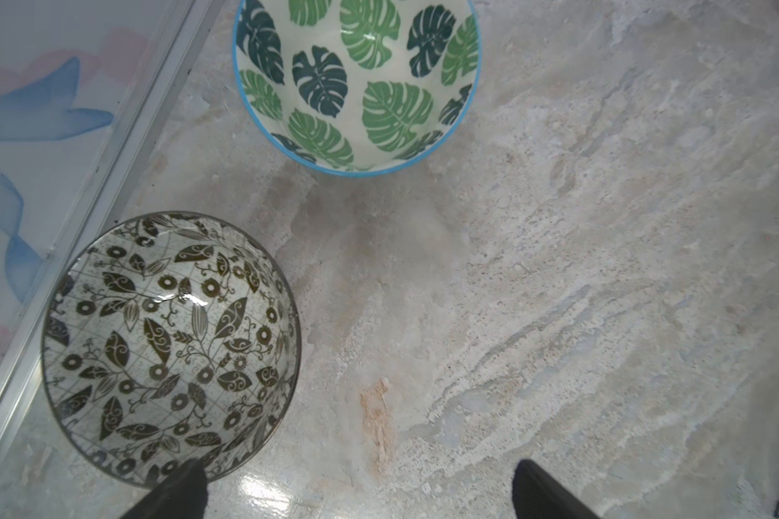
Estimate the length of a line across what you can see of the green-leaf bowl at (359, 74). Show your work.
Real size ≈ 11.6 cm
Edges: (238, 88), (475, 88)
Size in the image = 475 − 238 = 237 px
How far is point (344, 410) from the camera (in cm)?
20.3
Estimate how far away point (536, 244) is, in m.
0.211
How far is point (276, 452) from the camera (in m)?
0.201
